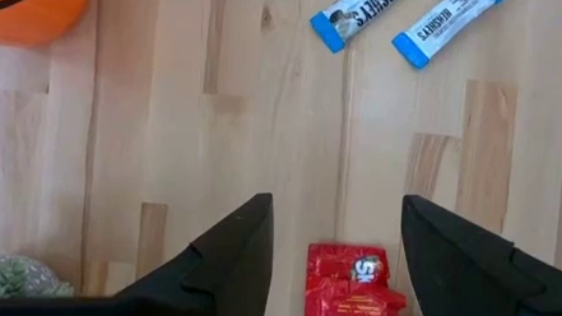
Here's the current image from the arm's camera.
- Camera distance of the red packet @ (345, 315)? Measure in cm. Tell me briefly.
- Approximately 32.7 cm.
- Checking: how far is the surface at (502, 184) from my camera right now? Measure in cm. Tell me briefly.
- 33.6 cm.
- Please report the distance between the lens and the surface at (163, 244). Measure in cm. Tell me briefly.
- 35.8 cm, roughly.
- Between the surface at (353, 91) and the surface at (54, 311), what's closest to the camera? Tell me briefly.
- It's the surface at (54, 311).
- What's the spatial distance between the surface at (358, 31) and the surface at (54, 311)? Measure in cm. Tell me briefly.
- About 33.4 cm.
